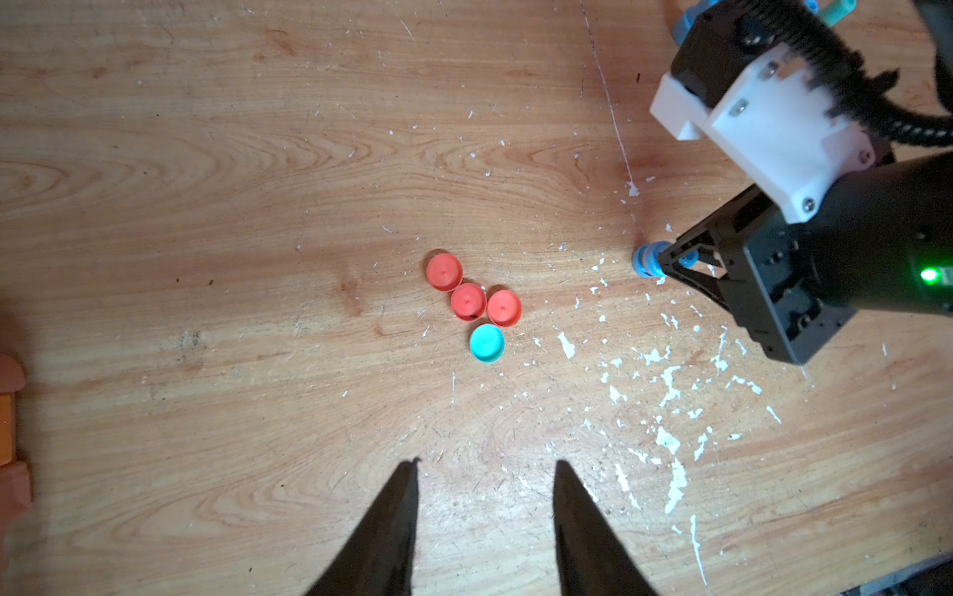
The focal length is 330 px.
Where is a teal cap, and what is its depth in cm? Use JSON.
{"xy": [488, 342], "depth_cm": 24.6}
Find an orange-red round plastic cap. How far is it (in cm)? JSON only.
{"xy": [444, 269], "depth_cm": 24.7}
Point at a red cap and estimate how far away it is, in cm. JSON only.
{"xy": [504, 309], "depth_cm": 25.2}
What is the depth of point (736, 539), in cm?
27.3
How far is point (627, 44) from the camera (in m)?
0.305
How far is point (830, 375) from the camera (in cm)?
30.9
